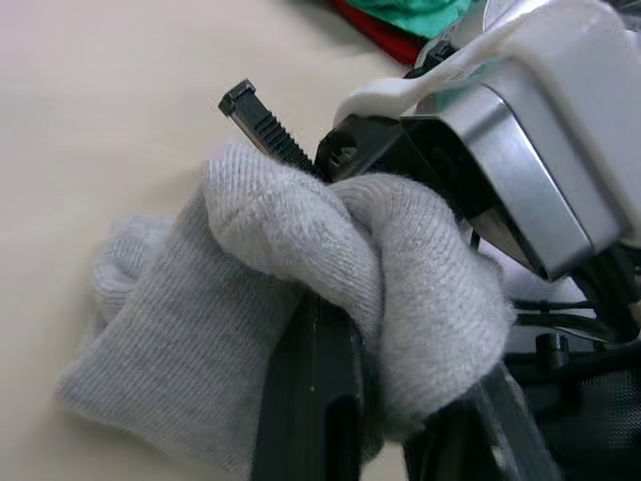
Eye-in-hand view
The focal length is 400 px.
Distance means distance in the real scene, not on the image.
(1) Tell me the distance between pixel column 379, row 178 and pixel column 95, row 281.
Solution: Somewhere around 0.077 metres.
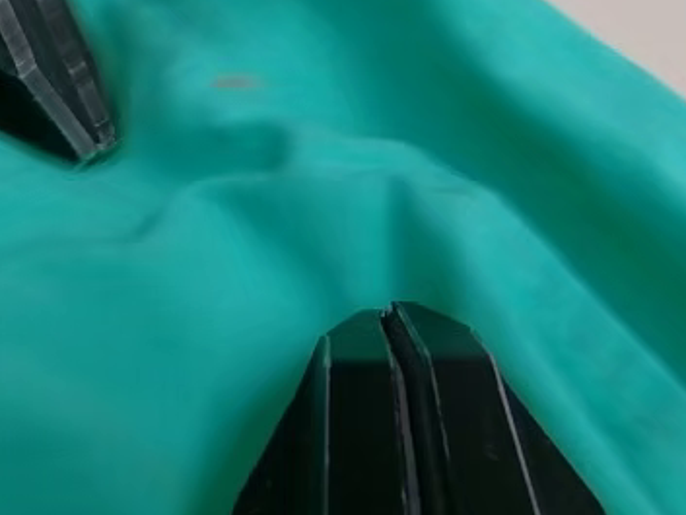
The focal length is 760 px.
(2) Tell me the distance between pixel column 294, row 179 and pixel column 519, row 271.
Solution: Somewhere around 0.036 metres.
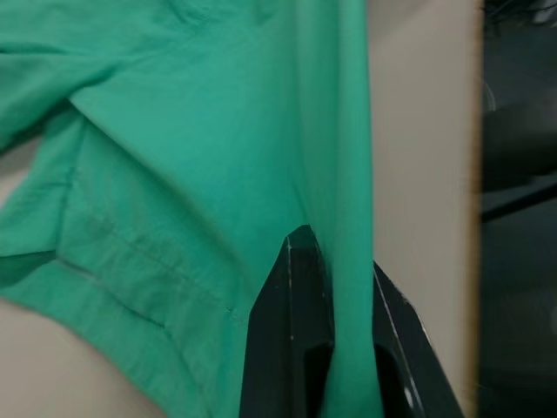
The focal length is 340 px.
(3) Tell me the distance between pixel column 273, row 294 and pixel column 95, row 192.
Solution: Somewhere around 0.145 metres.
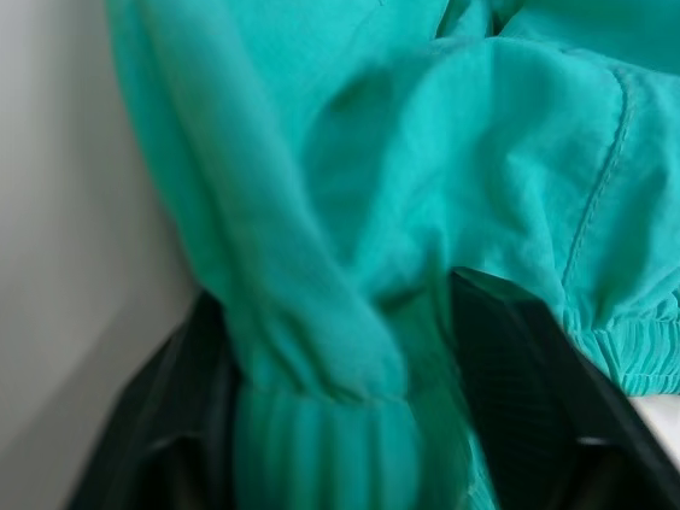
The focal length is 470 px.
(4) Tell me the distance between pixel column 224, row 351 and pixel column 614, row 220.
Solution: Somewhere around 0.091 metres.
